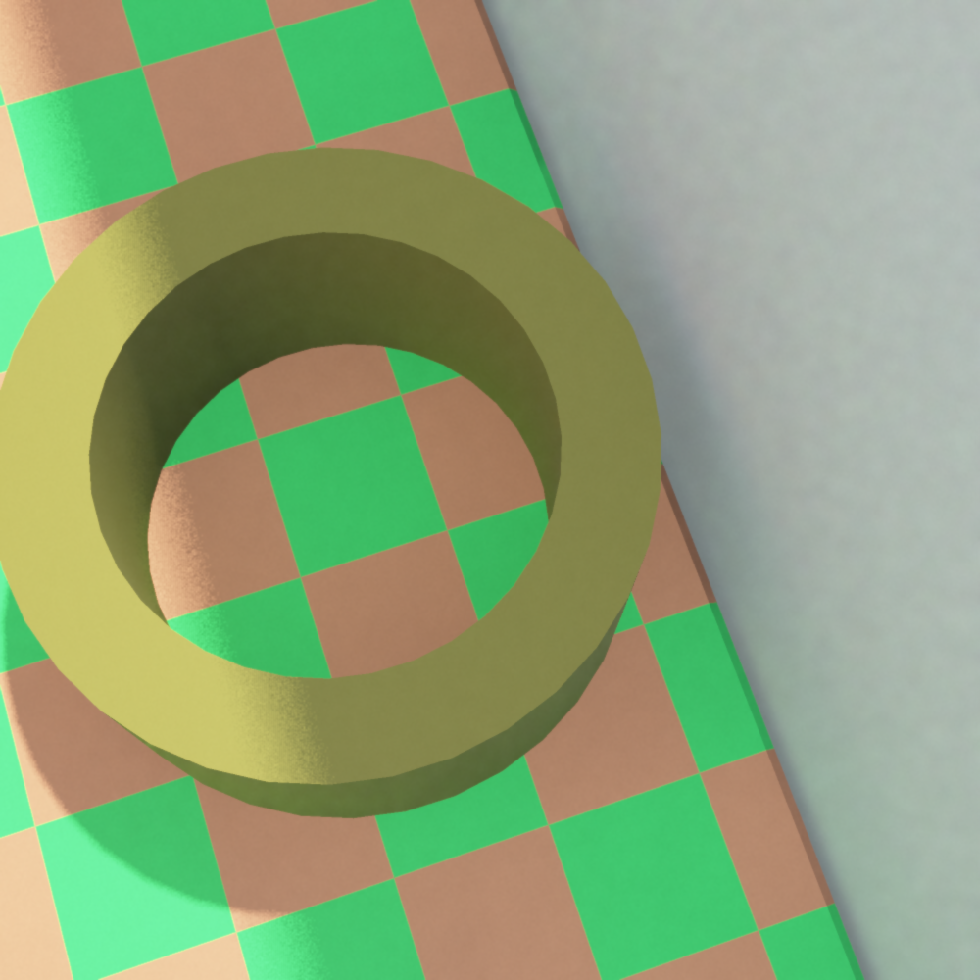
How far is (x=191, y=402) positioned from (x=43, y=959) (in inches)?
4.10

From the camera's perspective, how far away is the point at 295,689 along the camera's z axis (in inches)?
9.54

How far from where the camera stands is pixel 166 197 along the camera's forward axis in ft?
0.878

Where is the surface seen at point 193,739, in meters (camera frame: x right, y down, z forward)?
(-0.045, 0.038, 0.240)

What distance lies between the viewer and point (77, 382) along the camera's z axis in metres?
0.257

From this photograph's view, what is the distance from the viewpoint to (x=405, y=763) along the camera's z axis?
239mm

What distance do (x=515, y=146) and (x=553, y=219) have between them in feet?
0.060

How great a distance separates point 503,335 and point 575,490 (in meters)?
0.036

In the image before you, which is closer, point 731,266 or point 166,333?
point 731,266

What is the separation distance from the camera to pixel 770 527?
253mm

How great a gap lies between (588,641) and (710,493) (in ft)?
0.172

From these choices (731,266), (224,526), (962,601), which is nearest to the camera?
(962,601)

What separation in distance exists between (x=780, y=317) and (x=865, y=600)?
0.041 m

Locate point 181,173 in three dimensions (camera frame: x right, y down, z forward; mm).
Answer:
(-63, -65, 323)

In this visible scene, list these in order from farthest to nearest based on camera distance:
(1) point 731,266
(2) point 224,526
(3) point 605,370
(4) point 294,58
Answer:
(4) point 294,58
(2) point 224,526
(3) point 605,370
(1) point 731,266

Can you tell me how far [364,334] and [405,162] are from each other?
4.6cm

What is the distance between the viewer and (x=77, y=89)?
12.94 inches

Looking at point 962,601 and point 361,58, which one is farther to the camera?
point 361,58

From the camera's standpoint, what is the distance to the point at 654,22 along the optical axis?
0.230m

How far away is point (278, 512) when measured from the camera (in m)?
0.301

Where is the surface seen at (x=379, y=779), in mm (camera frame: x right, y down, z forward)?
(-17, 44, 240)

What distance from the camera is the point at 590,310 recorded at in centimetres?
26.2
